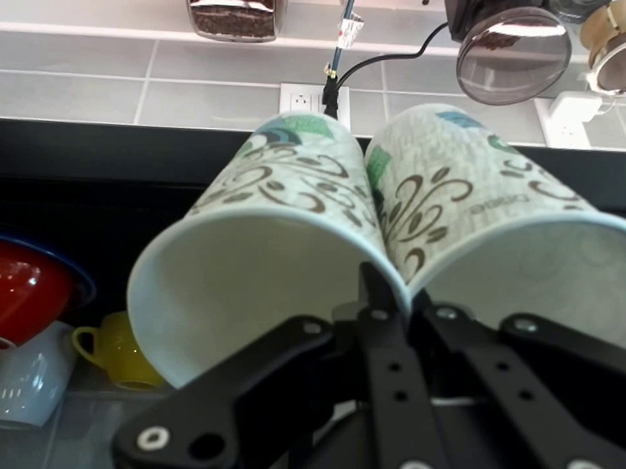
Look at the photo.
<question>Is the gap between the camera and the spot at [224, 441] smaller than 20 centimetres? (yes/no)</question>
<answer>Yes</answer>
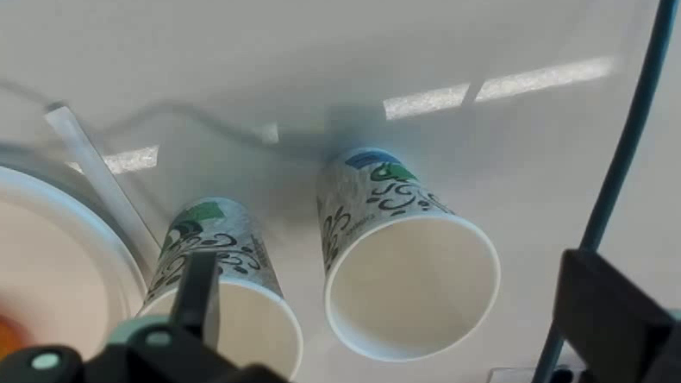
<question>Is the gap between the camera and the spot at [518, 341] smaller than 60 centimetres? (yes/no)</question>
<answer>Yes</answer>
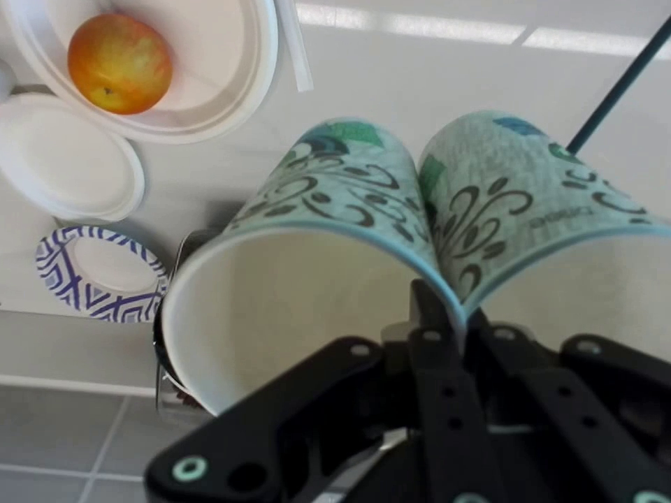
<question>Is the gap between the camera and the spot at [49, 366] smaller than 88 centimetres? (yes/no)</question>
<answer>Yes</answer>
